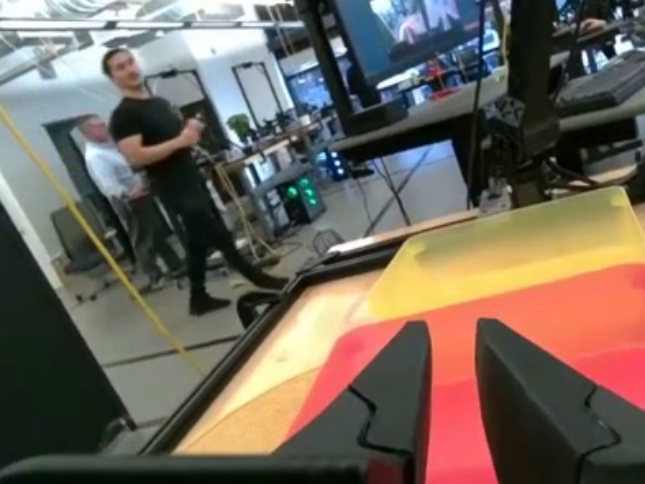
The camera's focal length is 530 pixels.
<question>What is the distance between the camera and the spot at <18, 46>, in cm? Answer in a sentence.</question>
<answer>The estimated depth of the spot at <18, 46> from the camera is 518.9 cm.</answer>
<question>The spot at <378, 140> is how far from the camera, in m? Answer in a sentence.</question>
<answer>In camera coordinates, the spot at <378, 140> has a depth of 1.361 m.</answer>
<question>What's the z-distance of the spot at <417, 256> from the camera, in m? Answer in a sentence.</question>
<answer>The spot at <417, 256> is at a depth of 0.673 m.</answer>
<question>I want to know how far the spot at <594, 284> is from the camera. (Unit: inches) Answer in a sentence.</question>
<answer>The depth of the spot at <594, 284> is 15.4 in.</answer>
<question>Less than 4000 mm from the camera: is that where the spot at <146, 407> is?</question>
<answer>yes</answer>
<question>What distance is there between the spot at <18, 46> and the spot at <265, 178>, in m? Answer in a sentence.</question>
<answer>The Euclidean distance from the spot at <18, 46> to the spot at <265, 178> measures 2.488 m.</answer>
